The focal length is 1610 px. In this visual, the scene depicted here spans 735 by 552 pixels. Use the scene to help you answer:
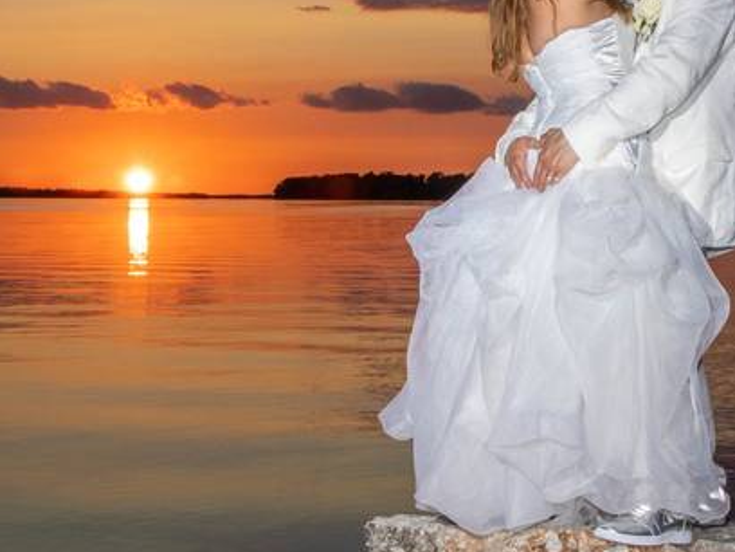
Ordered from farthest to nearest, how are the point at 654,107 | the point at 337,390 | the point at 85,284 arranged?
the point at 85,284 > the point at 337,390 > the point at 654,107

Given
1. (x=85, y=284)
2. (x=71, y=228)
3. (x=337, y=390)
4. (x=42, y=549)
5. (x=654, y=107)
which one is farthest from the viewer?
(x=71, y=228)

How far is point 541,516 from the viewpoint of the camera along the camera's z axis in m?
6.67

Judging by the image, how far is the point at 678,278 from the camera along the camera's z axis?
633 cm

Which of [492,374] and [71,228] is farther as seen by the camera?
[71,228]

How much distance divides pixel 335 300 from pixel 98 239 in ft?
97.7

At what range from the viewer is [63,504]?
40.4 ft

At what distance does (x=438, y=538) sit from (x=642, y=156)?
71.8 inches

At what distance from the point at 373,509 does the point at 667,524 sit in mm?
5690

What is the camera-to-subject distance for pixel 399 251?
42316 millimetres

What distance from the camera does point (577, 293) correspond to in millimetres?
6399

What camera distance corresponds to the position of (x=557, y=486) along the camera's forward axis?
6462 mm

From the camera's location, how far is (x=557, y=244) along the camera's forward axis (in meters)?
6.47

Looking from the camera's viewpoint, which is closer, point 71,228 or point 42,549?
point 42,549

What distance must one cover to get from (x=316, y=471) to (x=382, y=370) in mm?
4869

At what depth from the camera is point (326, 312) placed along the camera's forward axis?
24.6 meters

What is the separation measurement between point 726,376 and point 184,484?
7619 millimetres

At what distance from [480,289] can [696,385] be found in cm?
98

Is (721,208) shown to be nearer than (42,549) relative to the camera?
Yes

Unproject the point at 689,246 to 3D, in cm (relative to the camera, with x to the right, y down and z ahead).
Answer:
(130, -12, 642)

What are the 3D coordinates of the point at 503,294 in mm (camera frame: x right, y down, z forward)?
(559, 78, 6587)

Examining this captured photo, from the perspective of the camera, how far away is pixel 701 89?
21.4 feet

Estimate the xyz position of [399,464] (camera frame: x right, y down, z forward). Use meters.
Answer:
(0.27, 1.57, 13.55)
